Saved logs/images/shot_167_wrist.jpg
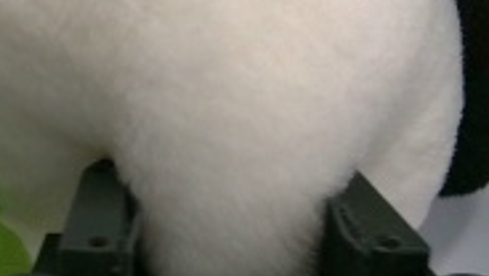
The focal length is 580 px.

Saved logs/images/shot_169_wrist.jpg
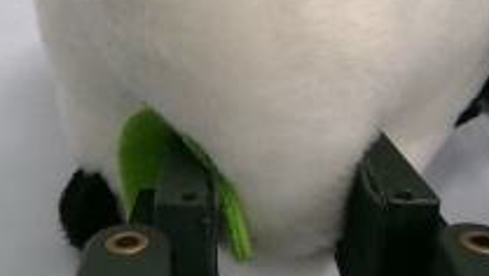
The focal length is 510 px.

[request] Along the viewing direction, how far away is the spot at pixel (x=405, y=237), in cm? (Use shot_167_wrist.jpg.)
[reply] 7.6
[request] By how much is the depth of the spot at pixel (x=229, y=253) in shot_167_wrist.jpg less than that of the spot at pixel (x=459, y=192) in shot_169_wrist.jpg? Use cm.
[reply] 14.2
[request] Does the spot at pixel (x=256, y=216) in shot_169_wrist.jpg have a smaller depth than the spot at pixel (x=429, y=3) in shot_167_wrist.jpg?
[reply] yes
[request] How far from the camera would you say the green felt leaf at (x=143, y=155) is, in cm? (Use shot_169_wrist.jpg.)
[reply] 9.9
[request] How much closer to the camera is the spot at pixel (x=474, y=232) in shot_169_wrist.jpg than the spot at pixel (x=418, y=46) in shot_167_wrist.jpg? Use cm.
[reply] 3.4
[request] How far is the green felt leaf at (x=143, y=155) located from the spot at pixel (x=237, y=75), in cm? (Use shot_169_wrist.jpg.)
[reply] 2.6
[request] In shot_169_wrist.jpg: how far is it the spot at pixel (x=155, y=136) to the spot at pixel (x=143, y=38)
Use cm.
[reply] 2.4
